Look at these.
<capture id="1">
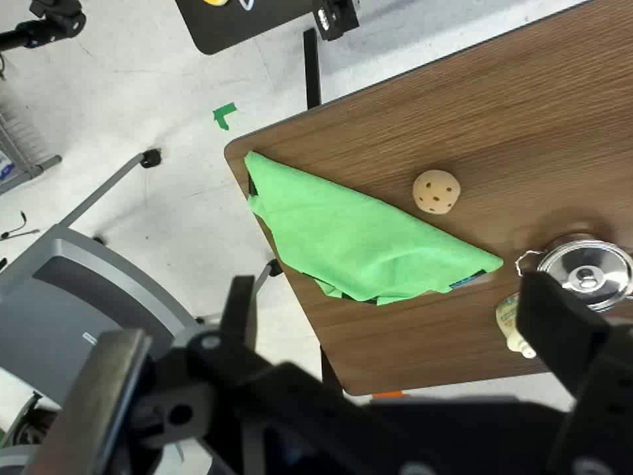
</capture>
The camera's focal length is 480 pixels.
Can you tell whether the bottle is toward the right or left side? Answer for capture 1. right
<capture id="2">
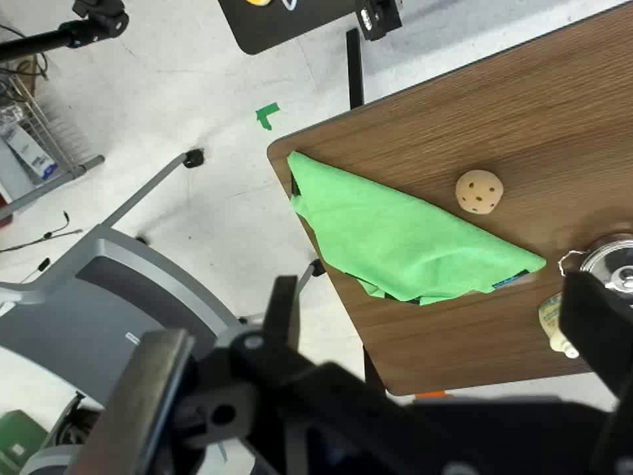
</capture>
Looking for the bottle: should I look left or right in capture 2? right
